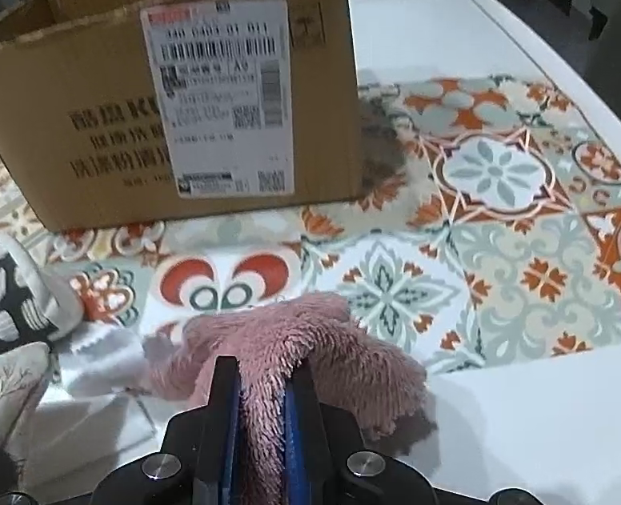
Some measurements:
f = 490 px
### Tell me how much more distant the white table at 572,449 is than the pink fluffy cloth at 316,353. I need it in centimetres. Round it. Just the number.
6

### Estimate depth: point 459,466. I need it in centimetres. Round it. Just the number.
19

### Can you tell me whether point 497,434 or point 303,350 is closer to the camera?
point 303,350

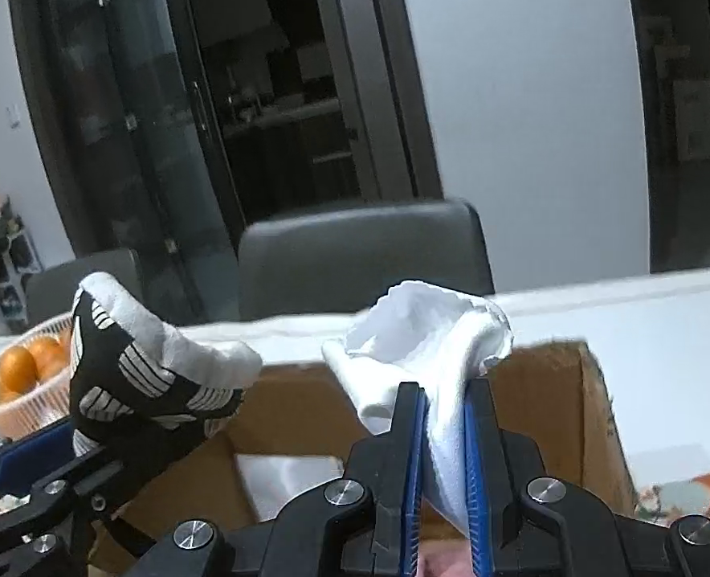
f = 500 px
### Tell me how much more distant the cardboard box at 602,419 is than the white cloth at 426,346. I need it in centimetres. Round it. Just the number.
3

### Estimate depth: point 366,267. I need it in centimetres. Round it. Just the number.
64

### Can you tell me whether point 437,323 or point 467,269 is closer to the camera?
point 437,323

